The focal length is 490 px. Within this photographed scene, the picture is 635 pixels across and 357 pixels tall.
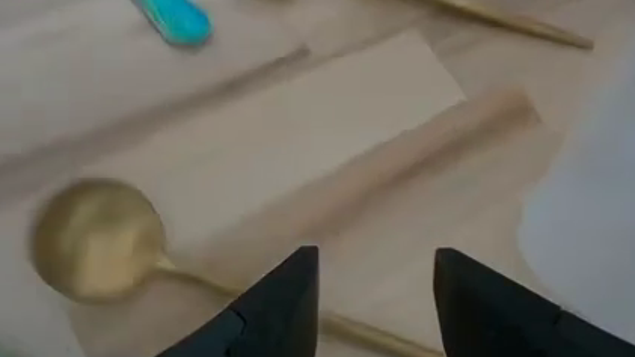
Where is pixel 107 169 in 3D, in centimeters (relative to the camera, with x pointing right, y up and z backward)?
(-7.4, 0.3, -17.7)

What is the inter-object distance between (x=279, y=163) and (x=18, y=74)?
0.101 m

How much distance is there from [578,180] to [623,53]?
0.260 feet

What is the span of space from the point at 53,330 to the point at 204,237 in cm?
5.4

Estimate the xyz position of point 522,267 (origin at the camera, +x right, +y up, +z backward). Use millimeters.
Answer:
(80, -35, -186)

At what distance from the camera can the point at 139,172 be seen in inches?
7.00

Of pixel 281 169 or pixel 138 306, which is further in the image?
pixel 281 169

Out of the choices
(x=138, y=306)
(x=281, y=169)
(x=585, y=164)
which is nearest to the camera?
(x=138, y=306)

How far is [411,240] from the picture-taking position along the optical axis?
0.184m

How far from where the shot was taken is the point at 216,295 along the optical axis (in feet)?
0.546

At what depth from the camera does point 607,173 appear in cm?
20.7

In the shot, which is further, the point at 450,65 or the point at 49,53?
the point at 450,65

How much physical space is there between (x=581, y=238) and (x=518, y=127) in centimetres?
5.3

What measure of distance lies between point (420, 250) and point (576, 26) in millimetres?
146

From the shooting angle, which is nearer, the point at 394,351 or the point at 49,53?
the point at 394,351

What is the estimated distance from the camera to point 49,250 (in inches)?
6.22

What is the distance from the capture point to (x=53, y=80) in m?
0.185

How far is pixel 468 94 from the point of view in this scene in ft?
0.692

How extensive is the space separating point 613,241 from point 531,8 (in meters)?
0.118

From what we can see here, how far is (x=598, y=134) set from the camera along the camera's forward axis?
0.214 meters

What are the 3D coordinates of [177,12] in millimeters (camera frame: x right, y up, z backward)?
(-56, 67, -201)

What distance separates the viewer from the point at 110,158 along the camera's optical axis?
17.8 cm

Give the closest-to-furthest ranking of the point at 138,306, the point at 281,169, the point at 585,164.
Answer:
the point at 138,306, the point at 281,169, the point at 585,164
